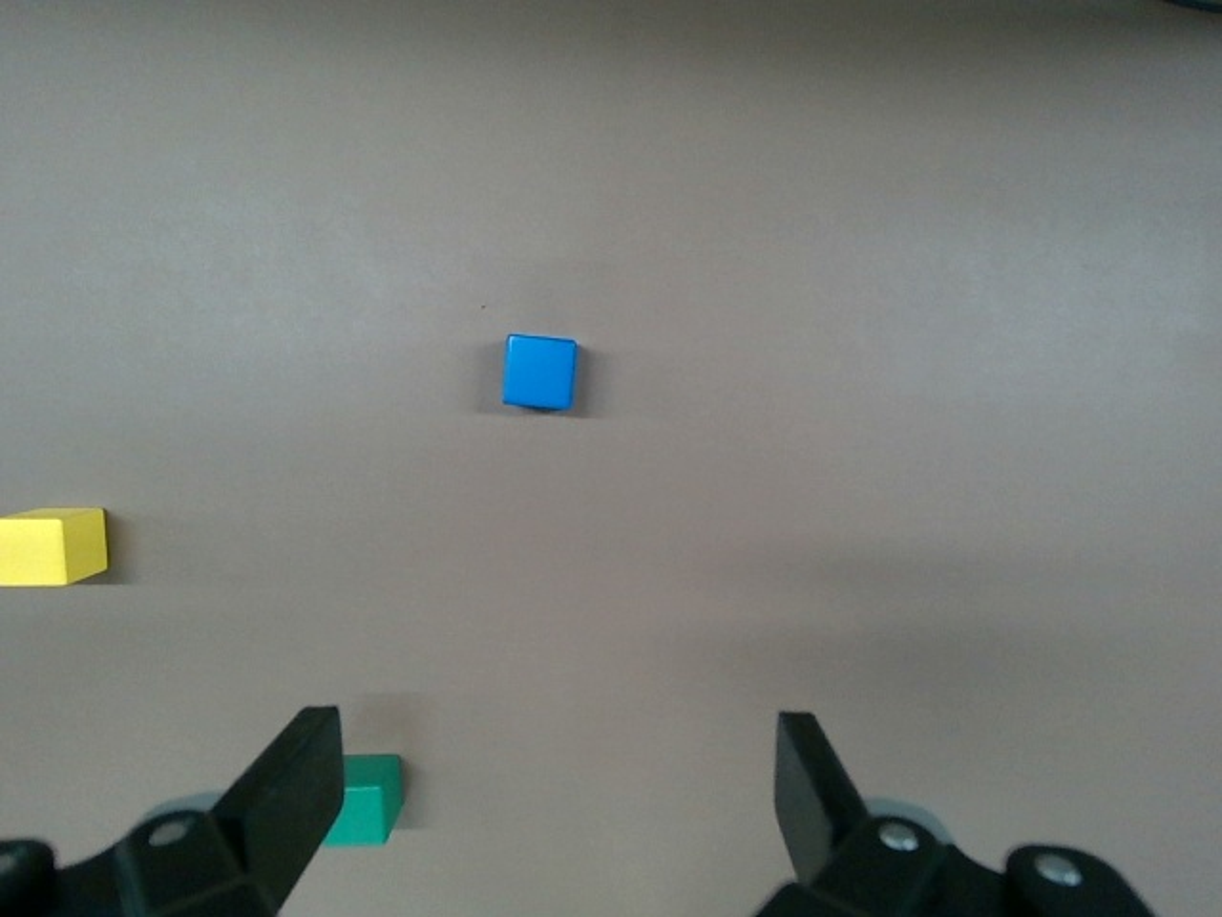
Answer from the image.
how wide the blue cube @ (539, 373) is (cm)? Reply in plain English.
The blue cube @ (539, 373): about 5.3 cm.
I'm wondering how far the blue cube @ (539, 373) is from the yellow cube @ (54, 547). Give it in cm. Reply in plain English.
roughly 36.0 cm
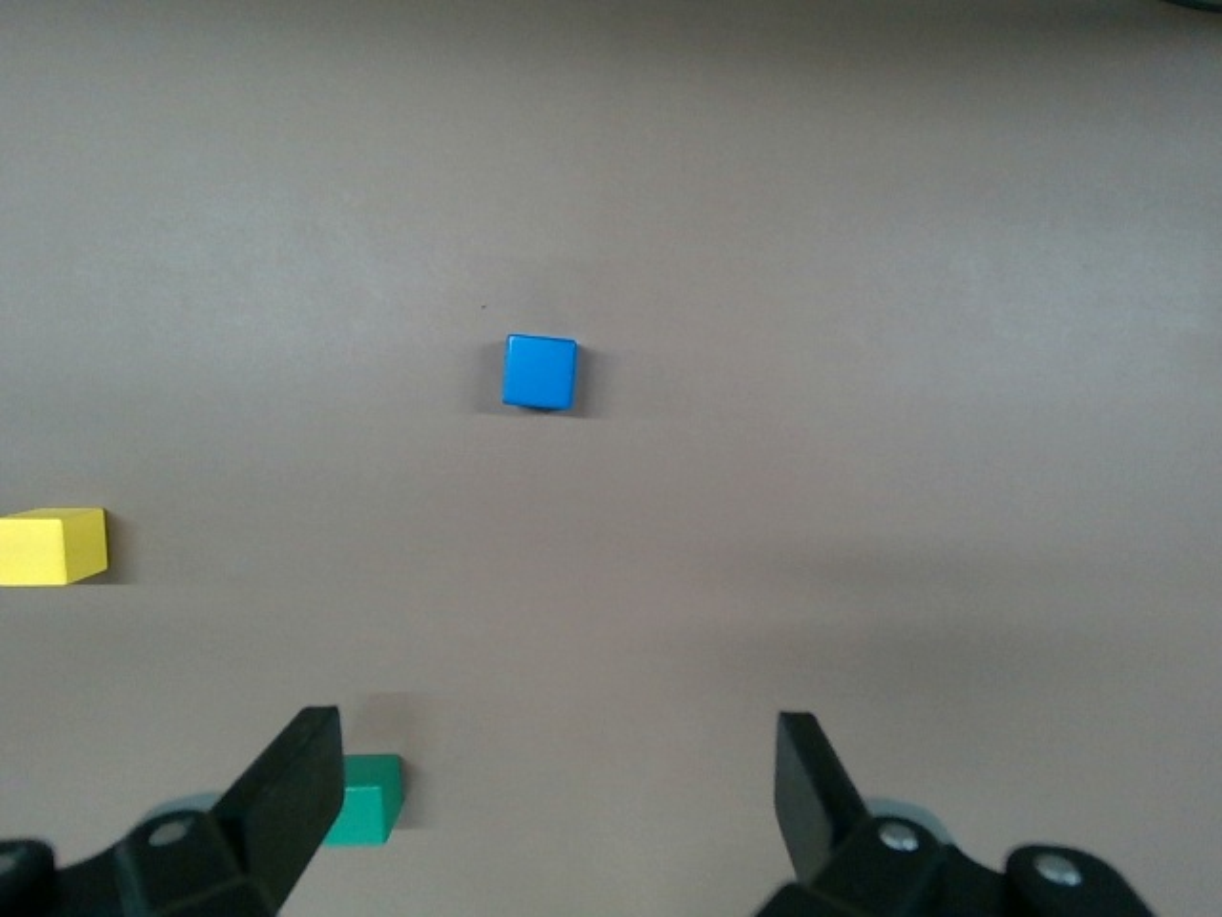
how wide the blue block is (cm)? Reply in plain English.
The blue block: about 5.4 cm.
